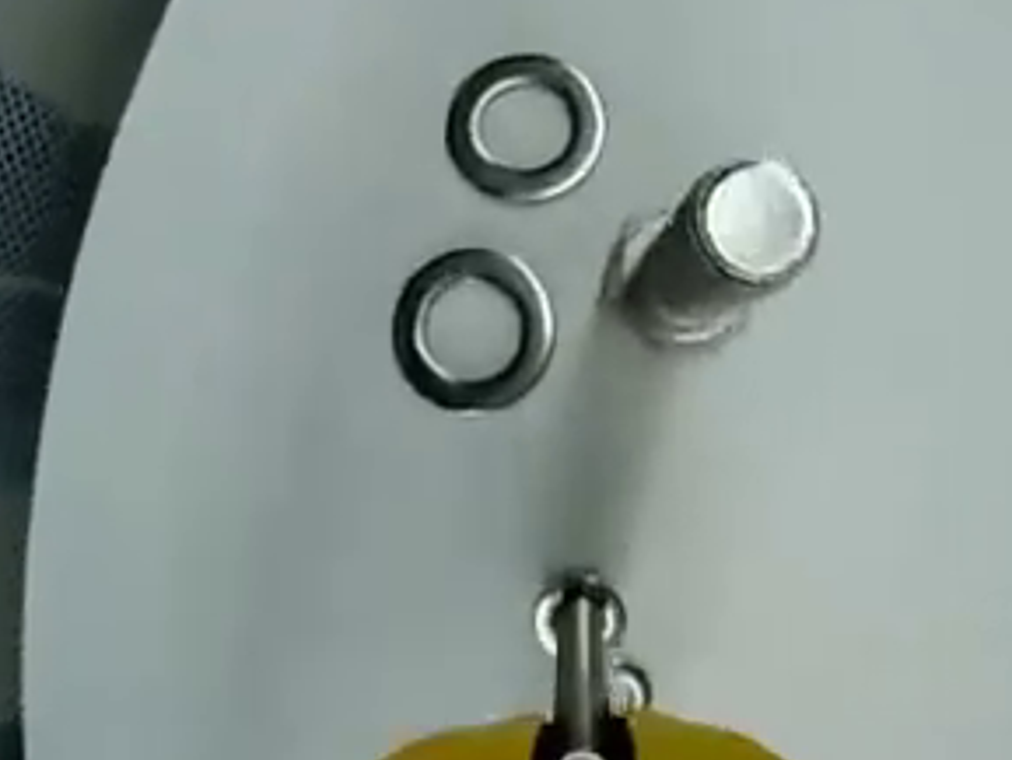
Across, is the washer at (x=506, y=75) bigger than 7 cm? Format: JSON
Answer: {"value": false}
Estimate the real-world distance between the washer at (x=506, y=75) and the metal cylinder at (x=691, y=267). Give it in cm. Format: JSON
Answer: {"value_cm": 8.7}
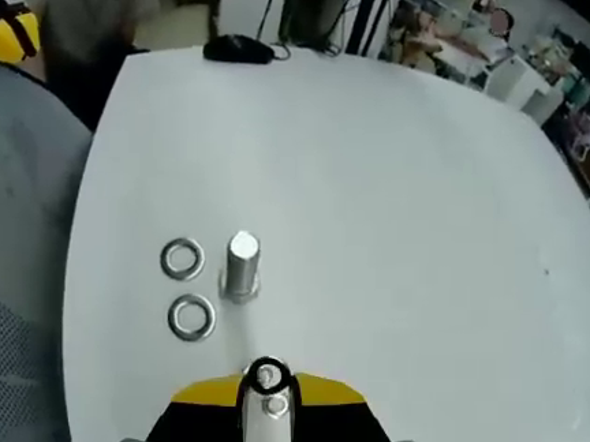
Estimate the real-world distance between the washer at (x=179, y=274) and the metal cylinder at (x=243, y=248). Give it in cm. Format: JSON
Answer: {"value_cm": 8.2}
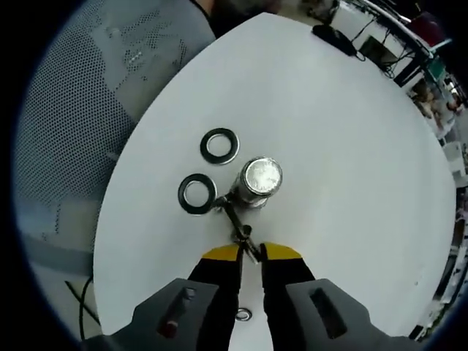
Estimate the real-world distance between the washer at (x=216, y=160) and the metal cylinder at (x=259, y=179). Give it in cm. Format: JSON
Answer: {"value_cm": 7.8}
